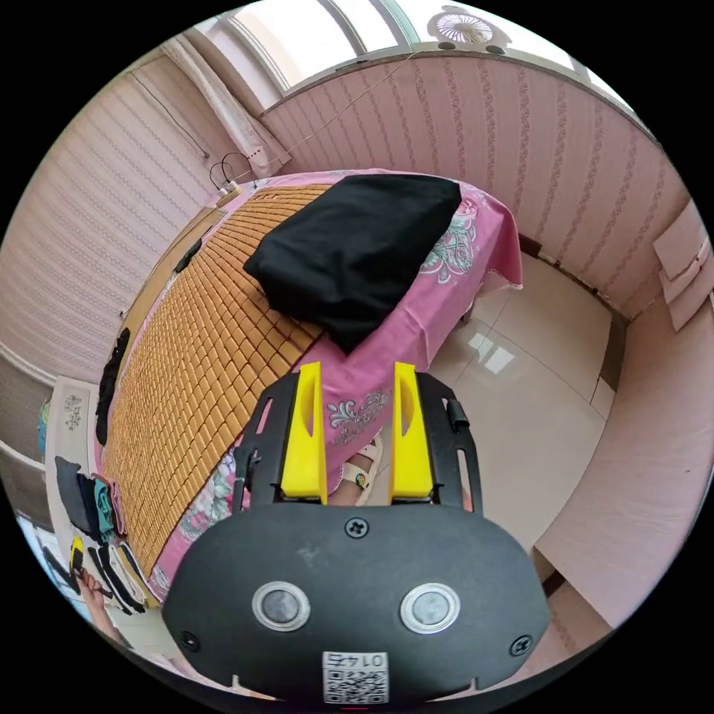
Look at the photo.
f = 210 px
Q1. Is it pixel column 534, row 410 or pixel column 328, row 346 that's closer to the camera?
A1. Pixel column 328, row 346

Q2. Camera distance of pixel column 432, row 329?
A2. 295 millimetres

Q3. Along the optical axis, what's the offset from pixel column 359, row 332 to pixel column 452, row 349?
A3. 475 millimetres

Q4. How far is pixel column 359, row 332 to pixel column 347, row 227?
A4. 145 millimetres

Q5. If I'm looking through this camera, how far away is pixel column 347, row 227?
A5. 243 millimetres

